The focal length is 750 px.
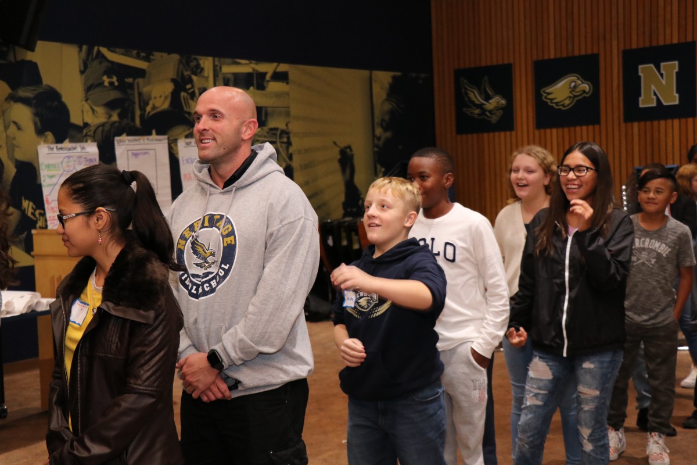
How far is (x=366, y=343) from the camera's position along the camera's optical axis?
2477 mm

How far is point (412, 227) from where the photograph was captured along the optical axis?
11.3 feet

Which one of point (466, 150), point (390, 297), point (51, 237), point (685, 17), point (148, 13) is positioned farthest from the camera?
point (466, 150)

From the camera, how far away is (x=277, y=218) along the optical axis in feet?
7.88

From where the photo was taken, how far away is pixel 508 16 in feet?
35.2

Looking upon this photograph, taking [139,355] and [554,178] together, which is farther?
[554,178]

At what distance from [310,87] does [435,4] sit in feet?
9.82

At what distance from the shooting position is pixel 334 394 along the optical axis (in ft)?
17.6

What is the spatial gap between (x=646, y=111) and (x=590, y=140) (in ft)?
2.67

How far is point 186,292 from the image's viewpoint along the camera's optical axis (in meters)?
2.46

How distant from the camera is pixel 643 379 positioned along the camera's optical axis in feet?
14.5

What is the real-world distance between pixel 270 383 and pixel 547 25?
30.2 feet

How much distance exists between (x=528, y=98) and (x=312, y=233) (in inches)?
346

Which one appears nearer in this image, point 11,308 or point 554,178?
point 554,178

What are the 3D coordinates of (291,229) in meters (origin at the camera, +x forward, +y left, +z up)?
(2.39, 0.18, 0.01)

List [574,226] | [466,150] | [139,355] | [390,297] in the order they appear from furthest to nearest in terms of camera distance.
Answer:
1. [466,150]
2. [574,226]
3. [390,297]
4. [139,355]

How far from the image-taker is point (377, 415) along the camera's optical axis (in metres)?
2.50

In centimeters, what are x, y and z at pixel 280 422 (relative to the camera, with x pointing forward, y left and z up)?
(238, 22, -60)

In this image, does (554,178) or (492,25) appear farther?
(492,25)

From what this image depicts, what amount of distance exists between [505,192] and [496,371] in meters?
5.36

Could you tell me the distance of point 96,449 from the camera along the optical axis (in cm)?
185

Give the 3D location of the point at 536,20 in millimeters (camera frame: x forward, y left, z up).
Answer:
(10484, -2645, 2971)

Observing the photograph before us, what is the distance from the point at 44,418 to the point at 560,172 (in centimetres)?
389
